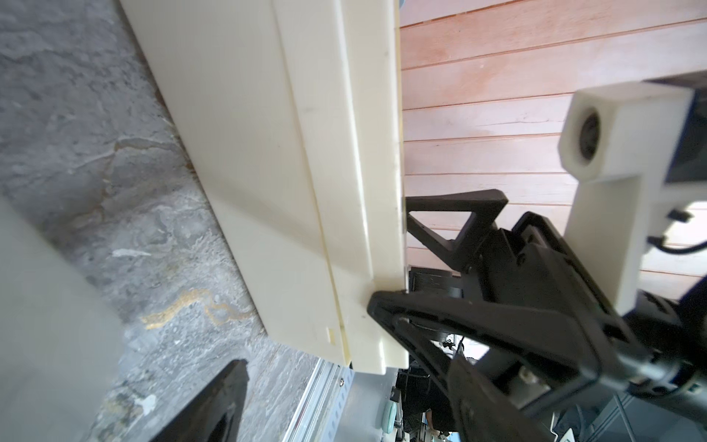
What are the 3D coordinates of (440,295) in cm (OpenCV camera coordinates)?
(4.3, 3.0, 11.5)

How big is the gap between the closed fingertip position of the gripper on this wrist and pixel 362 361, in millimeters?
67

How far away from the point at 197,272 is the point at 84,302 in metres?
0.044

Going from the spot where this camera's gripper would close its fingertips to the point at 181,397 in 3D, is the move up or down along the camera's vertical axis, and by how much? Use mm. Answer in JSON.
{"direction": "down", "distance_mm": 31}

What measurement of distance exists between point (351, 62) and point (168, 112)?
0.089 meters

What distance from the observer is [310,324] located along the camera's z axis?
6.01 inches

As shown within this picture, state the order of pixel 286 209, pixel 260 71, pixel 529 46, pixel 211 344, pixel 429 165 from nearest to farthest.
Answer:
pixel 260 71
pixel 286 209
pixel 211 344
pixel 529 46
pixel 429 165

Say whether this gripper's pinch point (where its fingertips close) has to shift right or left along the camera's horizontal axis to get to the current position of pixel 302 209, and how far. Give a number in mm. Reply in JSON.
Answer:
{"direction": "left", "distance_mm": 20}

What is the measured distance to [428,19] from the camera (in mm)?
444

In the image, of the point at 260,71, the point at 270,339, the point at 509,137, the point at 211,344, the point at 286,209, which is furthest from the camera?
the point at 509,137

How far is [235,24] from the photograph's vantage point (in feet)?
0.250

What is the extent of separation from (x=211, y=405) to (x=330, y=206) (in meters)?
0.071

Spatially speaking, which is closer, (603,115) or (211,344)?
(603,115)

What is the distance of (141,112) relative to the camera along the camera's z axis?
10.1 cm

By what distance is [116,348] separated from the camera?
0.324ft

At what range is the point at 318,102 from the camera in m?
0.081

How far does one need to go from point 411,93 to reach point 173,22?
19.84 inches

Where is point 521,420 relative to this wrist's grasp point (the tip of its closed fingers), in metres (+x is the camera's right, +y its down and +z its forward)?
(0.045, -0.003, -0.032)

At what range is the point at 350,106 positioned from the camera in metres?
0.080

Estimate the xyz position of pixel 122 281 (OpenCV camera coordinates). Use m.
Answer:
(-0.090, 0.021, 0.099)

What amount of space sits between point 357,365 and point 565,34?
55.9 cm

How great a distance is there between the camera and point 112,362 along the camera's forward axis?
0.321 feet

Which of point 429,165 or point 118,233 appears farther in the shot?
point 429,165

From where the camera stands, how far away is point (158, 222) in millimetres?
110

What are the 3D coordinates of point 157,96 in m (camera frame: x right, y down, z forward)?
(-0.081, -0.052, 0.106)

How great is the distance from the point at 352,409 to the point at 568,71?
0.626 m
